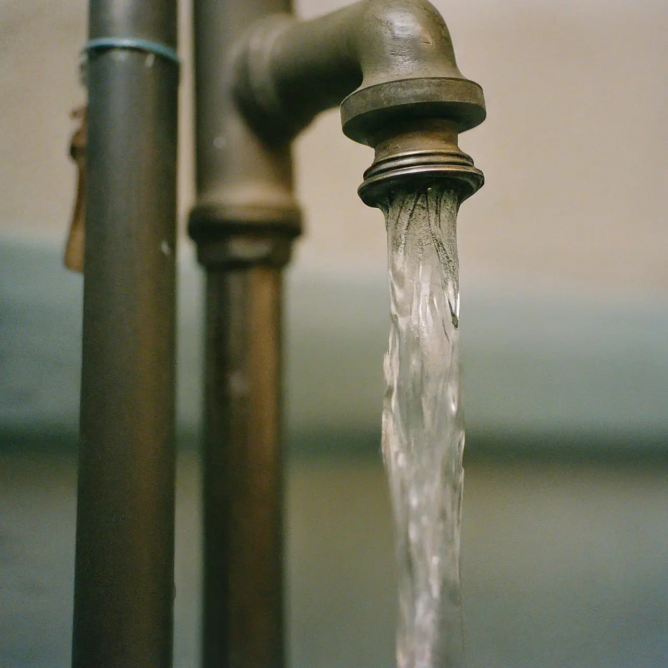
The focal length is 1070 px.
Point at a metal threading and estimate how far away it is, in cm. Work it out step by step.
Position in the image: (419, 160)
Edges: (364, 172), (469, 156)
Apparent size = sqrt((469 - 364)^2 + (172 - 156)^2) = 106 px
Actual size: about 2.9 cm
Depth = focal length * actual size / apparent size = 1070 * 2.9 / 106 = 29.3 cm
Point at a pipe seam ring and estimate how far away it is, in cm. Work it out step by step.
Position in the image: (133, 46)
Edges: (88, 42), (178, 54)
Apparent size = sqrt((178 - 88)^2 + (54 - 42)^2) = 91 px
Actual size: about 2.8 cm
Depth = focal length * actual size / apparent size = 1070 * 2.8 / 91 = 32.9 cm
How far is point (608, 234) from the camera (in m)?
0.408
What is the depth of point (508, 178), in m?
0.404
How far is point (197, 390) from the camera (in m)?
0.382
